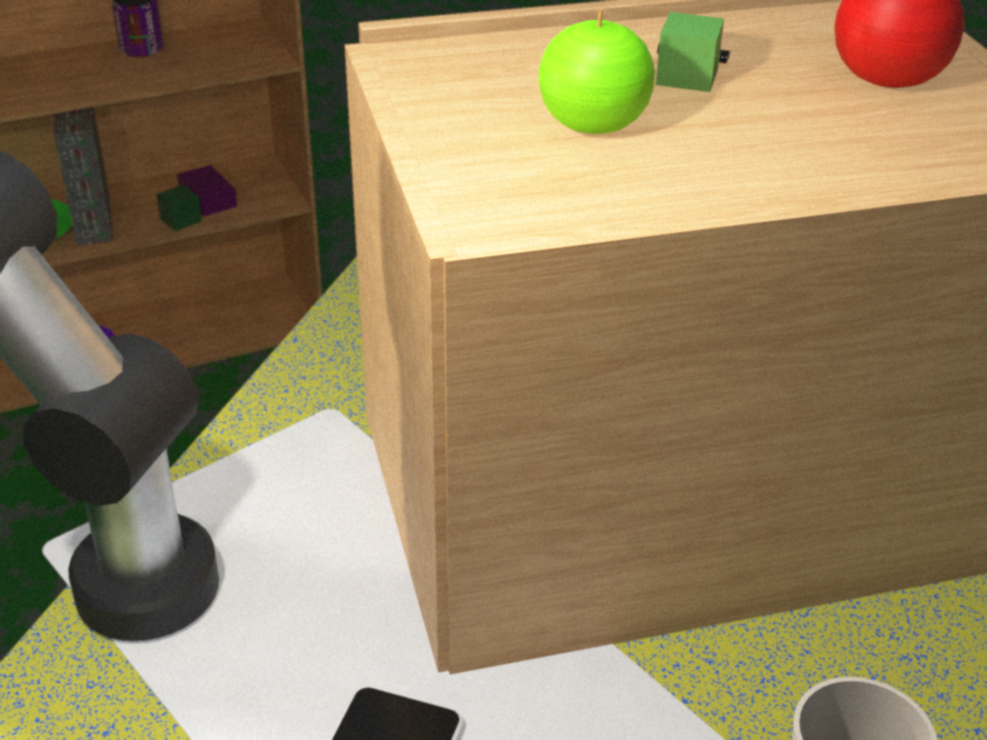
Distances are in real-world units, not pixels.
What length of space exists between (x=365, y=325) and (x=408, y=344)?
209mm

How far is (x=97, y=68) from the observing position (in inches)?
91.83

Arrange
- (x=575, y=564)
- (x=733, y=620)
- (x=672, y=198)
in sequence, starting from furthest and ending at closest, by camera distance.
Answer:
1. (x=733, y=620)
2. (x=575, y=564)
3. (x=672, y=198)

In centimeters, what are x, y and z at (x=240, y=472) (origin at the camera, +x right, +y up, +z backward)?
(-19.8, -8.1, -105.9)

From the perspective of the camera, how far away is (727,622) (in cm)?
94.1

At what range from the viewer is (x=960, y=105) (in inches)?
33.72

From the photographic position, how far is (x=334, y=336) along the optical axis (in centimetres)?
120.7

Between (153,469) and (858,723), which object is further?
(153,469)

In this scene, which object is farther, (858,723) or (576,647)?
(576,647)

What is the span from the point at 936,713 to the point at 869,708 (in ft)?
0.45

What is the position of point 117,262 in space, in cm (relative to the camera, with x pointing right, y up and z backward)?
(-74.8, 21.4, -268.4)

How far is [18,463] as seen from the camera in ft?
7.80

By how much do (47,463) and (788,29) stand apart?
580 millimetres

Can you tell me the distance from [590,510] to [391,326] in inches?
7.00

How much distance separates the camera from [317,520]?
101.7cm

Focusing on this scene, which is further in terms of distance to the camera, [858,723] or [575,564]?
[575,564]

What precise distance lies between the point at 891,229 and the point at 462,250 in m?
0.25

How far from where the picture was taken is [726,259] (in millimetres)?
749

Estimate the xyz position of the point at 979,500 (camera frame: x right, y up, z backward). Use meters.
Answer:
(0.335, -0.090, -0.930)

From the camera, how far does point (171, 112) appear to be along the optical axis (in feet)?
8.37

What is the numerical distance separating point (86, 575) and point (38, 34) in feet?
5.58

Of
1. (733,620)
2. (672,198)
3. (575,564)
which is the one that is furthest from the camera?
(733,620)

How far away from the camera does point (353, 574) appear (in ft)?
3.19
